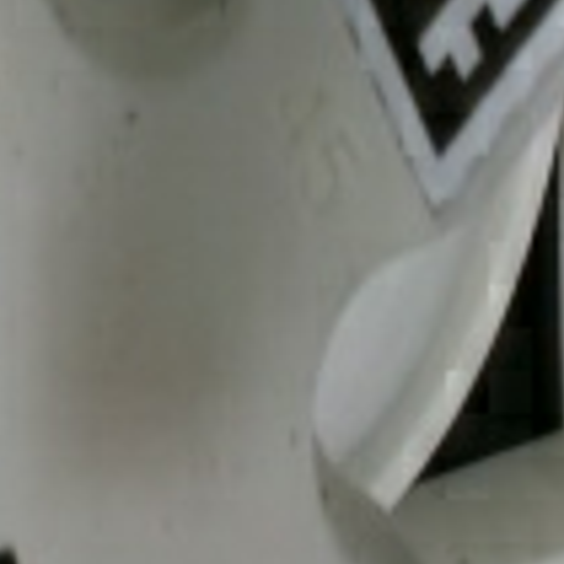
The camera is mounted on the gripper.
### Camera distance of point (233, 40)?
Roughly 85mm.

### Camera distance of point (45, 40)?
Roughly 84mm.

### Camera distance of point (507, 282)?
Roughly 217mm.

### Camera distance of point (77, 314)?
Roughly 90mm.

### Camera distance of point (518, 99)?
Roughly 89mm.

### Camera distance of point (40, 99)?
Roughly 85mm.

